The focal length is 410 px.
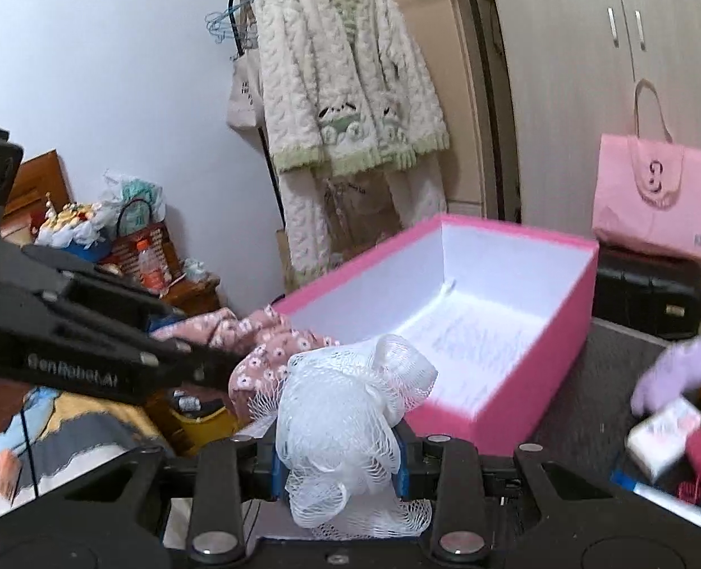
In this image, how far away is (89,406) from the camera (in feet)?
2.73

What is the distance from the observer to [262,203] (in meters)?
1.68

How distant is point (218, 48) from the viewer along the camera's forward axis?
137.9cm

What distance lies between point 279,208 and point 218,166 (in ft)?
1.05

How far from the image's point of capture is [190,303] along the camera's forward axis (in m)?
1.17

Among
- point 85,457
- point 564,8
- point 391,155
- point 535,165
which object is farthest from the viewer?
point 391,155

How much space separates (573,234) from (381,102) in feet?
2.15

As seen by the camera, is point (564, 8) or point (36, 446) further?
point (564, 8)

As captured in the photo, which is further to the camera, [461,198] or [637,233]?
[461,198]

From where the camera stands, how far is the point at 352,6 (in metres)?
1.01

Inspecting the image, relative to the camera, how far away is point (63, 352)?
0.372 feet

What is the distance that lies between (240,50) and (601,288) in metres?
1.45

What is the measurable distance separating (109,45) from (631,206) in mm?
1642

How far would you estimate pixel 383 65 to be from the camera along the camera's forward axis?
1117 millimetres

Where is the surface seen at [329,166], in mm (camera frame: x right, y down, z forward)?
(-54, -316, 1091)

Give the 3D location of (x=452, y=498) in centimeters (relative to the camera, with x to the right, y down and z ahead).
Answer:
(1.8, 3.7, 6.4)

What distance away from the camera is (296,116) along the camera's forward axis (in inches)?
38.63

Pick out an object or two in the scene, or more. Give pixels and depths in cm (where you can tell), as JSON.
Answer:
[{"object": "dark table", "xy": [591, 388], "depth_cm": 34.8}, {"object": "tissue pack", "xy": [664, 433], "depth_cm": 25.1}, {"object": "box", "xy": [540, 377], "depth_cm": 28.9}, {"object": "white mesh bath puff", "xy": [349, 394]}]
